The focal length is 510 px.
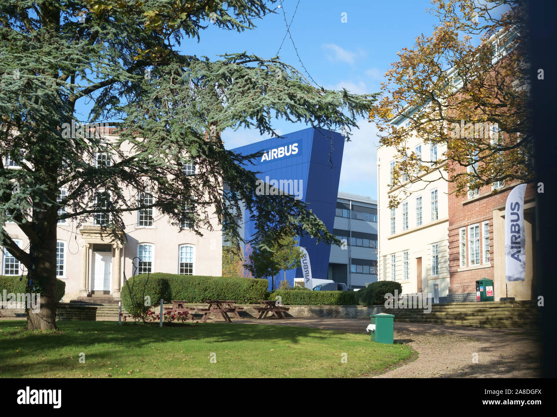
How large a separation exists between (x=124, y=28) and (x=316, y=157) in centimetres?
4303

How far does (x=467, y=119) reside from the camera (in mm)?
14673

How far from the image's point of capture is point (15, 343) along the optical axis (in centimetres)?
1085

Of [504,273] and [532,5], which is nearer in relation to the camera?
[532,5]

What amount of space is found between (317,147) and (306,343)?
43.5m

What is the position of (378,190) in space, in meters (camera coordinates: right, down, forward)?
(7.77, -1.41, 39.27)

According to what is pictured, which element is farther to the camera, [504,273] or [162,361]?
[504,273]

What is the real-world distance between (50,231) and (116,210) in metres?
2.18

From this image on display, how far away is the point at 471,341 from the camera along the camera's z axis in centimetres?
1387

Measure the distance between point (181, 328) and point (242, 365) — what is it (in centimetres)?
745

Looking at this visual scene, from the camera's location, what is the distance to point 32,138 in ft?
33.4

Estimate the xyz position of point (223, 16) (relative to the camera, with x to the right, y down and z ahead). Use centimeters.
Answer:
(-136, -477, 1256)

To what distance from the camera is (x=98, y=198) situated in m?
12.2

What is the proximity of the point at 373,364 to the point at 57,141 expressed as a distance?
768cm

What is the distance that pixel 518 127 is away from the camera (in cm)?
329

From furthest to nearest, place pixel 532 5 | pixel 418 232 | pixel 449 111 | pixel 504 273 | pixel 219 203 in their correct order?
pixel 418 232, pixel 504 273, pixel 449 111, pixel 219 203, pixel 532 5

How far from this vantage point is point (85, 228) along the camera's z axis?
2989cm

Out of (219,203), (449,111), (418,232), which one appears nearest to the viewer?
(219,203)

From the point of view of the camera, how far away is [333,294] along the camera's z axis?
102ft

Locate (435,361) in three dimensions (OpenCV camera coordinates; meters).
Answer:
(3.26, 3.18, 10.51)

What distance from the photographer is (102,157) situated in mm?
12013

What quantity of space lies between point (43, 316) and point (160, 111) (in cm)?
608
